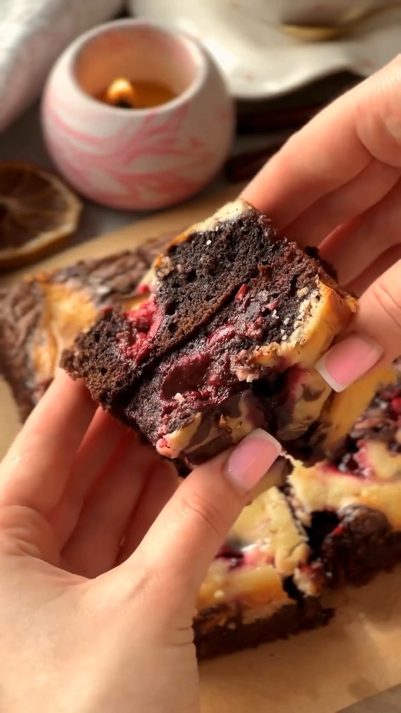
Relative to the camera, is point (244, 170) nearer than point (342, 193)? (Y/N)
N
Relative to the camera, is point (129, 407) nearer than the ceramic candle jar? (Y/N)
Y
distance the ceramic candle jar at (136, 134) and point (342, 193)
3.6 in
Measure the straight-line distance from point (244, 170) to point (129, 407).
6.8 in
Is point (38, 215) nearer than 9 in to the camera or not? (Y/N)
N
